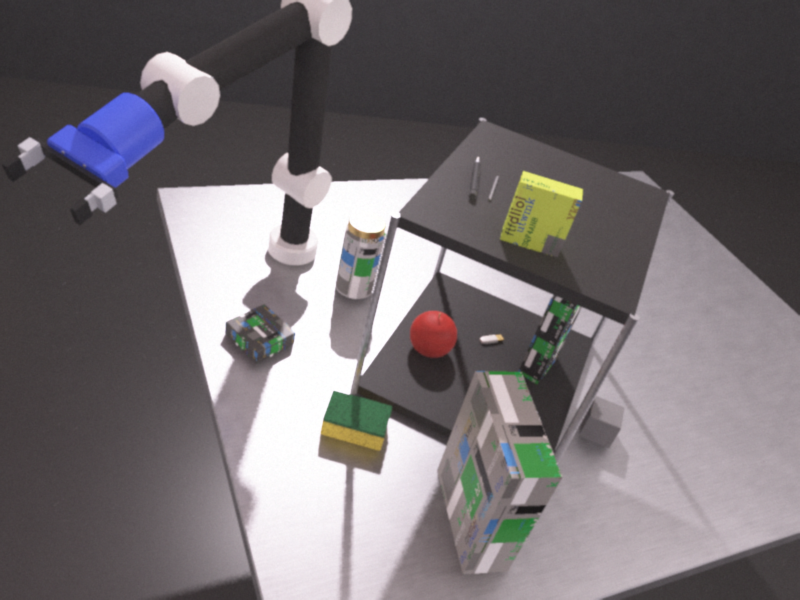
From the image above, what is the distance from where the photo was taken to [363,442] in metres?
1.02

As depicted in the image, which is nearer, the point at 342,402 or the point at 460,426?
the point at 460,426

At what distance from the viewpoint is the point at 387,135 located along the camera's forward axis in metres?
3.36

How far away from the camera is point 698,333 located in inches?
55.05

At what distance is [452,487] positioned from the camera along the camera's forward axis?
37.72 inches

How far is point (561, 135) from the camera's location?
3.72 meters

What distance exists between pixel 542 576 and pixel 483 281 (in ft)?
1.97

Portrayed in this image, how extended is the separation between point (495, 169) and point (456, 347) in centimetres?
31.7

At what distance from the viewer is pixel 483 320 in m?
1.27

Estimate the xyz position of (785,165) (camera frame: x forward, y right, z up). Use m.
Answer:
(4.044, 2.164, 0.755)

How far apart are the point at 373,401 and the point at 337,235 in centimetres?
45.3

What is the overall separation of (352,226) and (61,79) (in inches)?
98.86

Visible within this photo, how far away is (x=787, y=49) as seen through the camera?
11.832 feet

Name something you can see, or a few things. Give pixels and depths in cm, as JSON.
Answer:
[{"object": "block", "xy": [602, 422], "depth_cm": 109.6}]

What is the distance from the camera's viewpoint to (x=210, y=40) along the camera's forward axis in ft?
10.17

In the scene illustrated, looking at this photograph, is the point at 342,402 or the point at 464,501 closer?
the point at 464,501

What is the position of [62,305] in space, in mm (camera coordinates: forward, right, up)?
(2139, -1002, -16)

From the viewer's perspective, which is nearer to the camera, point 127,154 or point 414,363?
point 127,154
